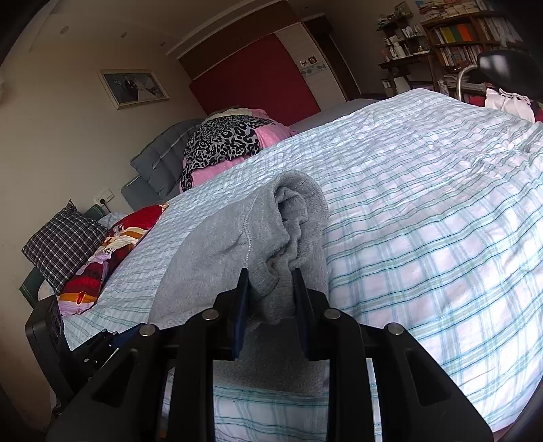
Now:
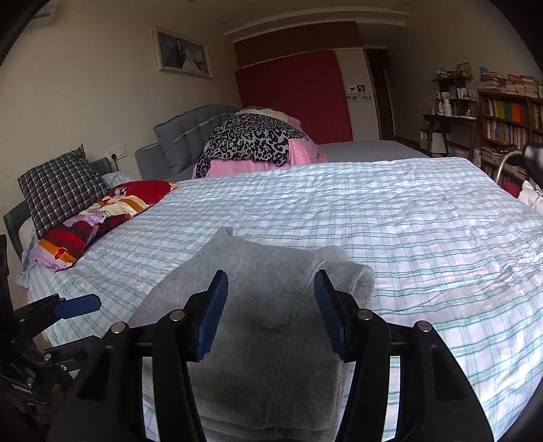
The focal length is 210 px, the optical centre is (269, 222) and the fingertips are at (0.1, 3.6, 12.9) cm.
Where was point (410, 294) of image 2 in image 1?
[380, 213]
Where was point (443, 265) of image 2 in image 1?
[409, 180]
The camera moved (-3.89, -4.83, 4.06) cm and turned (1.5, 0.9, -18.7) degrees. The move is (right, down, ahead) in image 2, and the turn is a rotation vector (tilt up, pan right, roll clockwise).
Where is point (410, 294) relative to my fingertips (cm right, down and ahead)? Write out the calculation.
Same point in image 1: (380, 213)
Lens distortion: too large to triangulate
Depth by eye ≈ 20.2 cm
Right of the camera ≈ 17.4 cm
Down from the camera ≈ 8.9 cm
From the fingertips = (right, down, depth) − fingertips = (17.4, 8.9, 20.2) − (0.1, 3.6, 12.9) = (17.3, 5.3, 7.3) cm
Would closing now pinch that exact spot? no
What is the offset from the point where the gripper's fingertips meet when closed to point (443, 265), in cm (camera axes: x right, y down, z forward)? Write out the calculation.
Same point in image 1: (409, 180)
Lens distortion: too large to triangulate
Depth by eye ≈ 21.7 cm
Right of the camera ≈ 25.0 cm
Down from the camera ≈ 6.2 cm
From the fingertips = (right, down, depth) − fingertips = (25.0, 6.2, 21.7) − (0.1, 3.6, 12.9) = (24.9, 2.6, 8.8) cm
Would closing now pinch that exact spot? no
